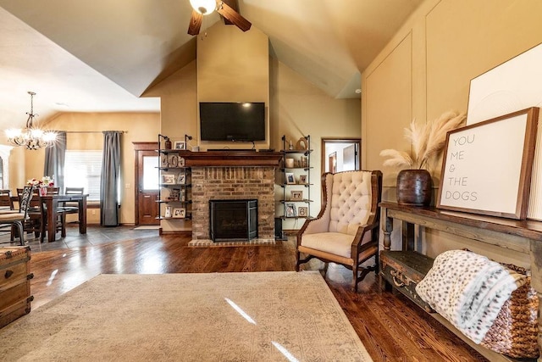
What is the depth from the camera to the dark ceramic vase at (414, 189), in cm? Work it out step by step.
Opposite edges: (415, 169), (415, 205)
Real size across the view ~ 29.7 cm
Size in pixels = 205 - 169 = 36 px
Focal length ~ 240 px
Depth = focal length * real size / size in pixels = 240 * 29.7 / 36 = 198.0 cm
